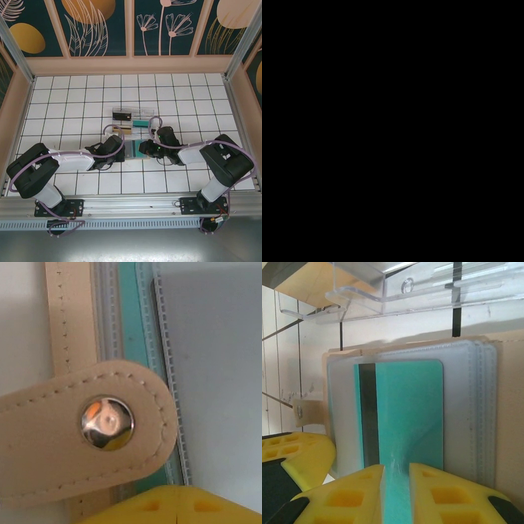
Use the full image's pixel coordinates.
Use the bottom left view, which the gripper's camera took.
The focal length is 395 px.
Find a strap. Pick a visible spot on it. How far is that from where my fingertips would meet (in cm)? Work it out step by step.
Where the fingertips would meet: at (177, 505), depth: about 9.4 cm
Strap: at (79, 439), depth: about 7.0 cm
Ahead = object depth - fingertip depth = 7.0 - 9.4 = -2.4 cm
Right of the fingertips: about -1.8 cm
Down from the fingertips: about -2.0 cm
Total distance = sqrt(ahead^2 + right^2 + down^2) = sqrt((-2.4)^2 + (-1.8)^2 + (-2.0)^2) = 3.6 cm
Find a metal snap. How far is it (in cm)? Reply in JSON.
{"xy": [106, 421], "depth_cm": 7.0}
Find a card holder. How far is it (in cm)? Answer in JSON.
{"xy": [69, 310], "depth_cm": 9.6}
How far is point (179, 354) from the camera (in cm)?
9.5
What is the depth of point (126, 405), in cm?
6.9
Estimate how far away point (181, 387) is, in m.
0.10
